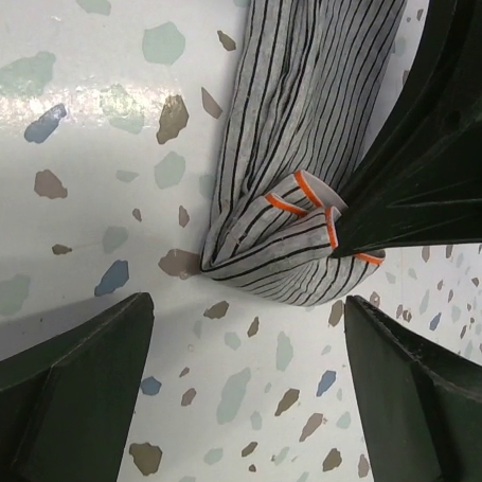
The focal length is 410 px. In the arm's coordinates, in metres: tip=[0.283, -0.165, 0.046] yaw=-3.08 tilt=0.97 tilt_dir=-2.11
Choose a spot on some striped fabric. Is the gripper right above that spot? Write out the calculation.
Striped fabric: at (319, 36)
Going straight down, the gripper lands at: (193, 286)
Error right in the picture: about 0.068 m
Error up in the picture: about 0.118 m
Picture right, in the arm's axes = (cos(yaw), sin(yaw)) = (cos(-3.08), sin(-3.08)) = (-0.998, -0.062)
Picture up, in the arm's axes = (-sin(yaw), cos(yaw)) = (0.062, -0.998)
Move = error right * picture right + error up * picture up = 0.068 * (-0.998, -0.062) + 0.118 * (0.062, -0.998) = (-0.061, -0.122) m
Goal = tip + move = (0.283, -0.165) + (-0.061, -0.122) = (0.222, -0.287) m
Length of the move = sqrt((-0.061)^2 + (-0.122)^2) = 0.136 m
Lined up (within 0.02 m)? 0.136 >= 0.02, so no
